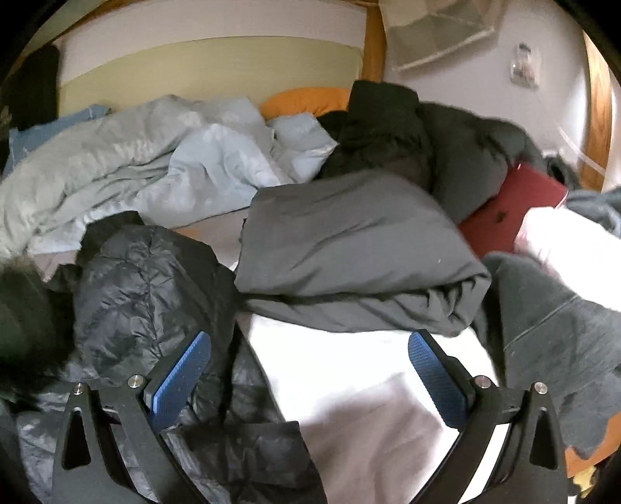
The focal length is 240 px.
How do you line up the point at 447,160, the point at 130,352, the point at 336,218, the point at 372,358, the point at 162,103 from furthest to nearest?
the point at 162,103 → the point at 447,160 → the point at 336,218 → the point at 372,358 → the point at 130,352

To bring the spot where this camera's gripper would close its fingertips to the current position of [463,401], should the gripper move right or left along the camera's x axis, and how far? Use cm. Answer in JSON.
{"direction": "right", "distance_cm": 4.9}

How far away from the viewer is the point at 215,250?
14.30 inches

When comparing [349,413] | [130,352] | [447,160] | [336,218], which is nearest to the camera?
[130,352]

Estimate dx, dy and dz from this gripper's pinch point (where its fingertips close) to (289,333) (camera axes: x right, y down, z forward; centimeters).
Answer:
(-2.3, 4.0, 11.6)

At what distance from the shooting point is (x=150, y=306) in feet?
0.508

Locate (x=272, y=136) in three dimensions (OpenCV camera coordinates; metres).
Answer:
(-0.111, -0.366, 0.623)

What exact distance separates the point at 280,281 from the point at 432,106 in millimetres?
549

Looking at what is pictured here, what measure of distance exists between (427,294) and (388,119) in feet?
1.277

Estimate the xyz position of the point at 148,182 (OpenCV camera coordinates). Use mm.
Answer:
(-443, -217, 516)

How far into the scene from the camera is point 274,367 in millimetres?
213

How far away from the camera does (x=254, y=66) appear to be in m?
0.713

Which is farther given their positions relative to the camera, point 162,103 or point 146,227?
point 162,103

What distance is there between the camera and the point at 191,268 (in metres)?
0.191

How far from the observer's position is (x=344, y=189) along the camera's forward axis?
0.957 feet

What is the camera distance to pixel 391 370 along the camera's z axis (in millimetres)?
209

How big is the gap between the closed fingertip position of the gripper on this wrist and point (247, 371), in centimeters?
10.0

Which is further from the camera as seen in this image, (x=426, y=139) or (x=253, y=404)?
(x=426, y=139)

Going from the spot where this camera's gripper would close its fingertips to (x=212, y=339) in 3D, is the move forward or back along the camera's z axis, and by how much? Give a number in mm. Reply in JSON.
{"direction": "forward", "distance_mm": 46}

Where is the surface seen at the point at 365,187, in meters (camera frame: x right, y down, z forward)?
(0.069, -0.092, 0.283)

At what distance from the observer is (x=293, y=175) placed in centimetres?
53.9

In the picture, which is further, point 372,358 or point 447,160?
point 447,160

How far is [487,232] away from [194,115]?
30.19 inches

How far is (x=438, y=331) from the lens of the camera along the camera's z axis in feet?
0.739

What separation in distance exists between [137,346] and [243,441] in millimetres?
109

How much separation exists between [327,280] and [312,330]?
65mm

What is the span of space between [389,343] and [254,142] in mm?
465
